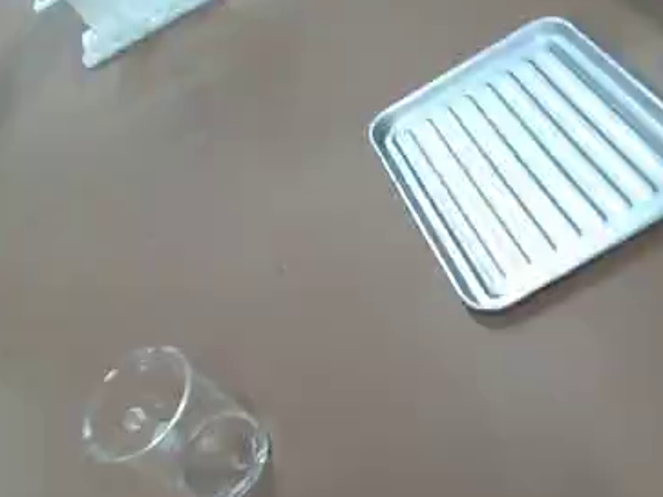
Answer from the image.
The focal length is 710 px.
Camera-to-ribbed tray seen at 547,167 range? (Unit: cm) The picture puts the ribbed tray seen at 547,167 at a depth of 53.0 cm.
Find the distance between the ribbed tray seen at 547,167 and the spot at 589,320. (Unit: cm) The actual distance between the ribbed tray seen at 547,167 and the spot at 589,320 is close to 14.5 cm.
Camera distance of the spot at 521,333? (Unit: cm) By my estimate, the spot at 521,333 is 45.1 cm from the camera.
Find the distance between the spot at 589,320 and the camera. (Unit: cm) The range from the camera to the spot at 589,320 is 43.3 cm.
